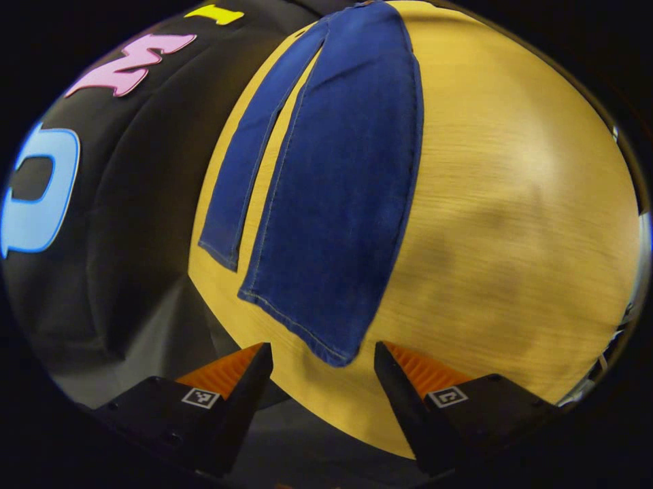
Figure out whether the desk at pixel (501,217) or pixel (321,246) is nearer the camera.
The desk at pixel (501,217)
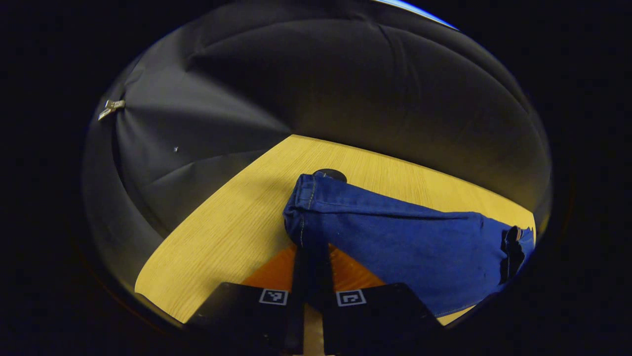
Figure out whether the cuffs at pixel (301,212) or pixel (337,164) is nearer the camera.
The cuffs at pixel (301,212)
